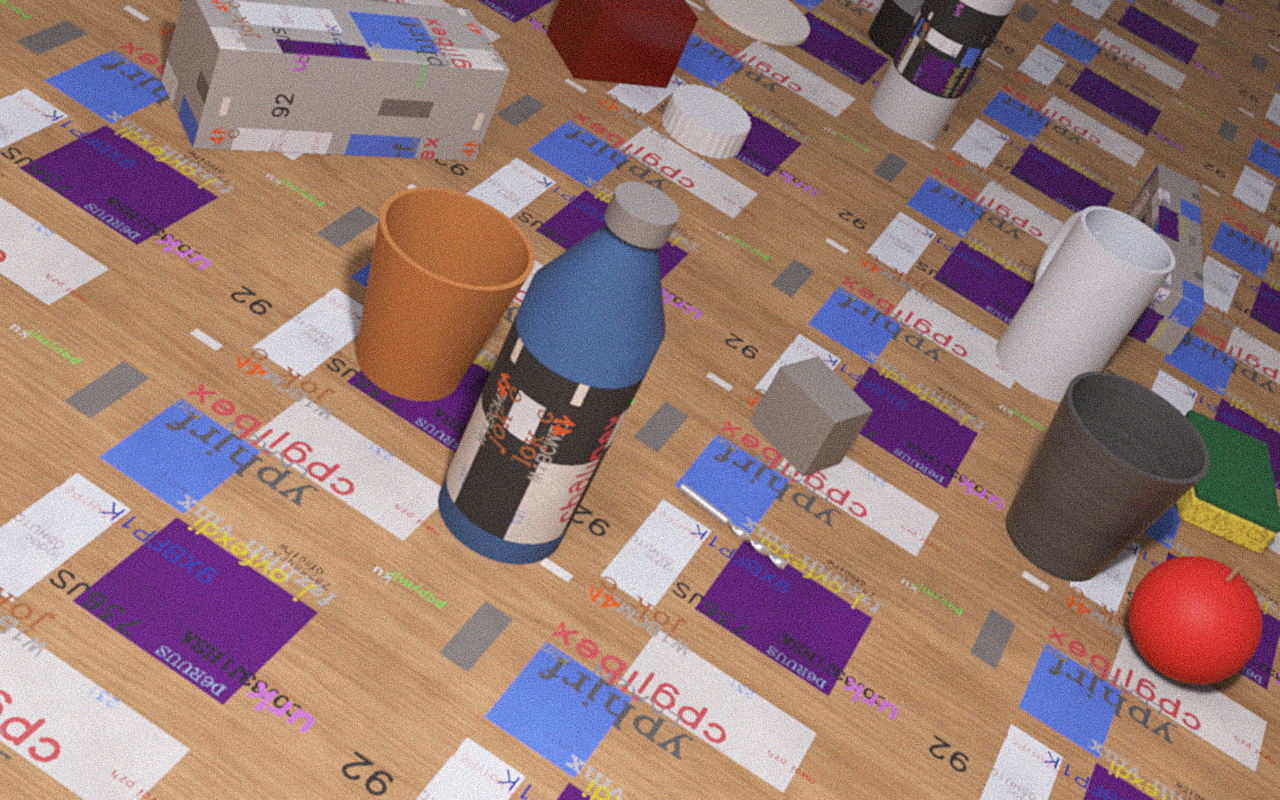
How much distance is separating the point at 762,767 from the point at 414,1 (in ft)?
2.126

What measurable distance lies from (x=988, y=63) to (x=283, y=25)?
28.93 inches

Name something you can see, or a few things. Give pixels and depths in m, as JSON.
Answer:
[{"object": "bottle", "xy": [561, 385], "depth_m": 0.802}, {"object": "box", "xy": [1181, 231], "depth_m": 1.335}]

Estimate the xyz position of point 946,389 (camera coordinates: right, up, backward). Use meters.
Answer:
(0.193, 0.007, -1.138)

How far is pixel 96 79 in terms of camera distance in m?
1.040

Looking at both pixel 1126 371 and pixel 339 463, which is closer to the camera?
pixel 339 463

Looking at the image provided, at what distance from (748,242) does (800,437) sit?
21.4 centimetres

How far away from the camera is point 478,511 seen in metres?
0.855

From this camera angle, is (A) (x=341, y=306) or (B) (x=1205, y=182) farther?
(B) (x=1205, y=182)

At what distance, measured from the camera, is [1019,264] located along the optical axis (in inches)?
51.21

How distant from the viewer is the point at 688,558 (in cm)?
92.4

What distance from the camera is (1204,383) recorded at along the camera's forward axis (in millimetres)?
1273

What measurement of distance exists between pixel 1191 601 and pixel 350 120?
54.8 cm

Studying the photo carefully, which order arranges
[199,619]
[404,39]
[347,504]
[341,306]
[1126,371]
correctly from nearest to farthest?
[199,619] → [347,504] → [341,306] → [404,39] → [1126,371]

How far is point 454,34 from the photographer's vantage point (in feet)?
3.587

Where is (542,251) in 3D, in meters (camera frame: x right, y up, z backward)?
(-0.059, 0.089, -1.082)

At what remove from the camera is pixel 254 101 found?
102.0 cm

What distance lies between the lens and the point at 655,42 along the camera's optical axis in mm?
1261
